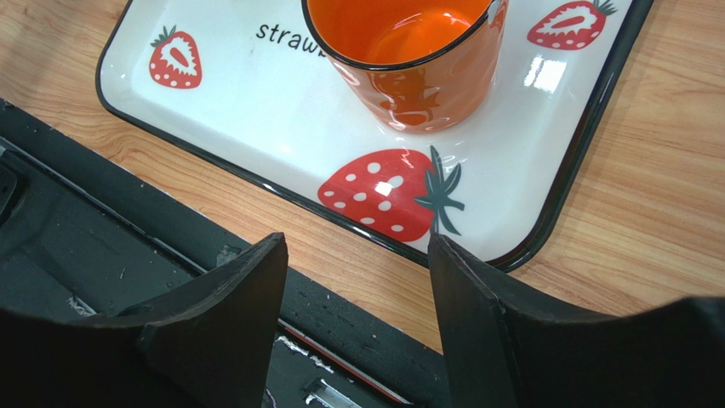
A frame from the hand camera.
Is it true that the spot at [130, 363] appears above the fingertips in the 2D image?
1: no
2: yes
1
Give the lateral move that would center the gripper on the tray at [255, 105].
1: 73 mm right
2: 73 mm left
2
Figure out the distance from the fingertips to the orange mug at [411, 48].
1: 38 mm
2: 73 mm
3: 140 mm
3
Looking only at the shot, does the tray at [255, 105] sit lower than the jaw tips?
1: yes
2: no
2
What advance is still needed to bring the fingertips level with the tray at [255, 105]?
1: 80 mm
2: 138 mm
2
